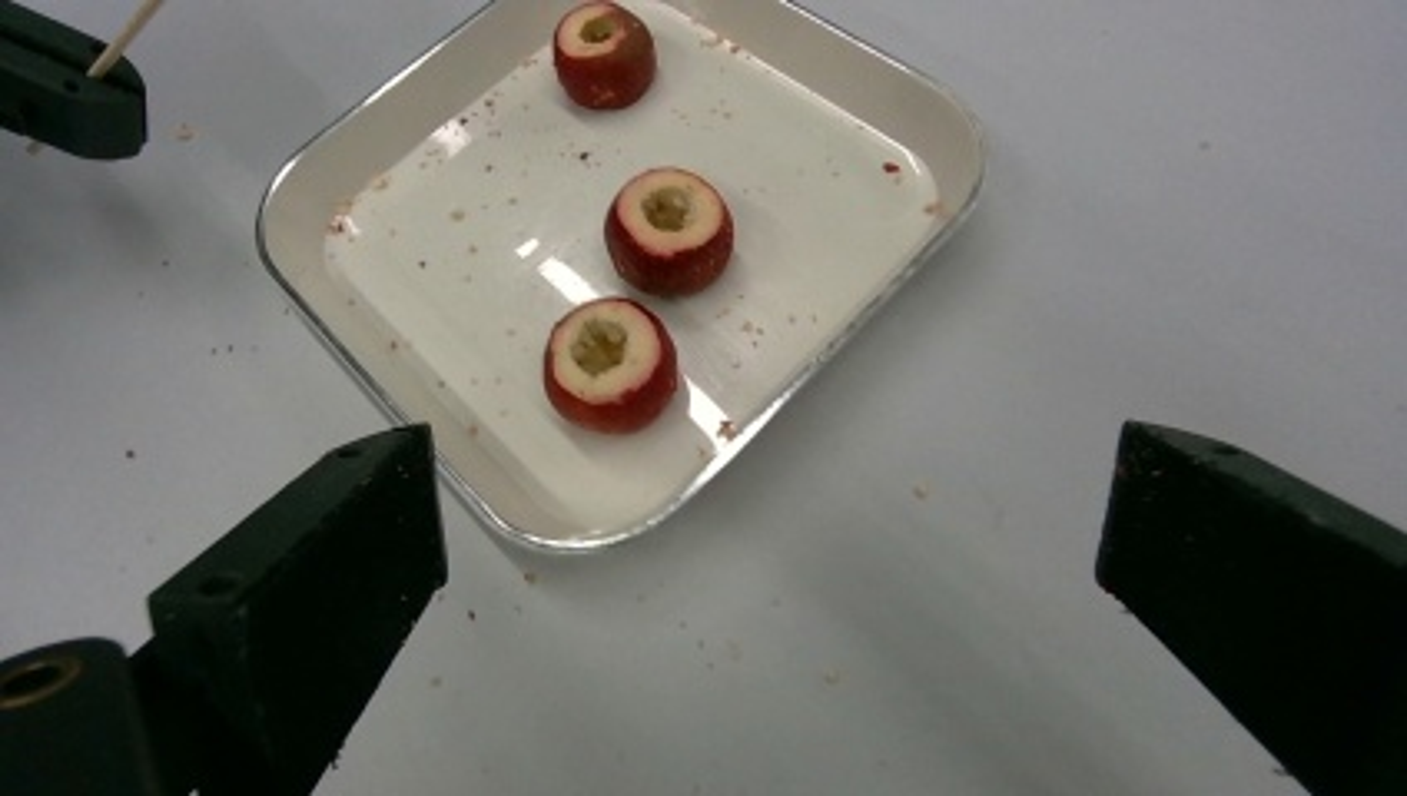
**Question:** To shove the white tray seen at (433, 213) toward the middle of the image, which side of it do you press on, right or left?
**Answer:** Left.

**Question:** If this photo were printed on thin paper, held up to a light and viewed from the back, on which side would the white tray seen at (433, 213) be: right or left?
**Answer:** Right.

